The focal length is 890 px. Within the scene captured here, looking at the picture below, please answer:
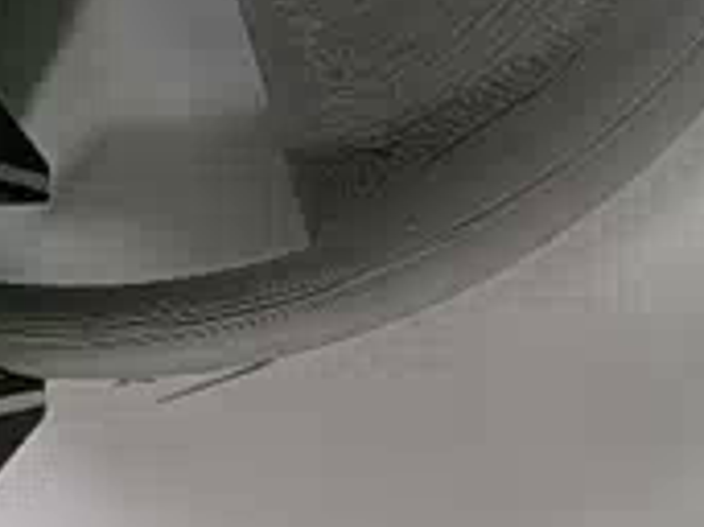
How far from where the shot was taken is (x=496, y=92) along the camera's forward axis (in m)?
0.16

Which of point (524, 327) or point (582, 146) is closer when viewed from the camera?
point (582, 146)

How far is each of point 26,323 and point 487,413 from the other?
0.09 meters

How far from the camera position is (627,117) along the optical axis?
0.14m

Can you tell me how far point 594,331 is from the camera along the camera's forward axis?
186 millimetres

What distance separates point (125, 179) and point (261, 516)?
78 mm

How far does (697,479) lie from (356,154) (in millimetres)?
99

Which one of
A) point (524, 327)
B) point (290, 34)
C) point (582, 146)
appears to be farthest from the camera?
point (524, 327)

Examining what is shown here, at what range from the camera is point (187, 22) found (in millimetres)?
196

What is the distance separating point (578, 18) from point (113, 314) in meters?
0.10

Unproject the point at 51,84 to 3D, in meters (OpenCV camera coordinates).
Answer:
(-0.065, -0.039, 0.199)

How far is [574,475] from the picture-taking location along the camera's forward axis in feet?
0.60

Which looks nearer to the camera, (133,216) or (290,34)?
(290,34)

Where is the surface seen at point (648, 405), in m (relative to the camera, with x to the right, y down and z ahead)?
(0.063, 0.030, 0.184)

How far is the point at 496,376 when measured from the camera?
18.7cm

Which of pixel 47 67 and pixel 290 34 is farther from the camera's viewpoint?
pixel 47 67

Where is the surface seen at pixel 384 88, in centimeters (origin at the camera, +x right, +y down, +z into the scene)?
(0.6, -3.2, 16.2)

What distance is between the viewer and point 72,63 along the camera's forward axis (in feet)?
0.65

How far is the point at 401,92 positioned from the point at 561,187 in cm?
3.9

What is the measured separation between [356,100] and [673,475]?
102mm

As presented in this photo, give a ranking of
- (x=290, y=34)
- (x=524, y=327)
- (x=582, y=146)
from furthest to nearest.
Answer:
(x=524, y=327)
(x=290, y=34)
(x=582, y=146)

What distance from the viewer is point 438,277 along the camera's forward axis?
13.9cm

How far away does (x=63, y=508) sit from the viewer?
194 mm
